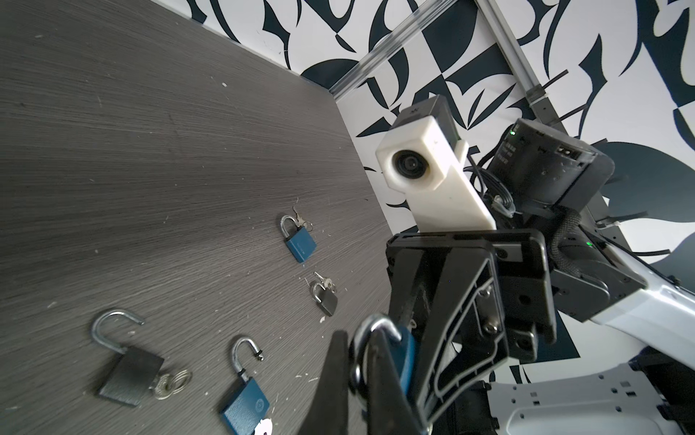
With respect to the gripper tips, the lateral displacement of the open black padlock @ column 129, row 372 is 17.2 cm to the left.
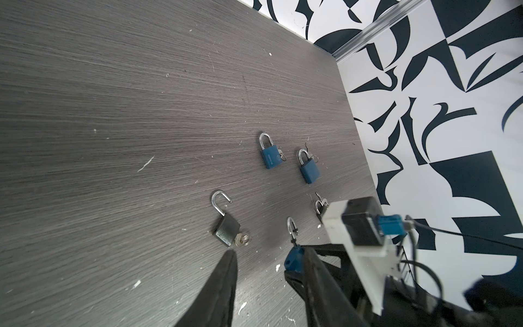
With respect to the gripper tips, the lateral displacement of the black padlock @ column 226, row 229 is 5.4 cm to the left.
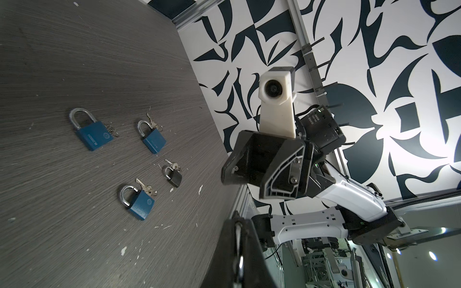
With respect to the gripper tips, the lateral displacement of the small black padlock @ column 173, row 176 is 14.3 cm to the left.
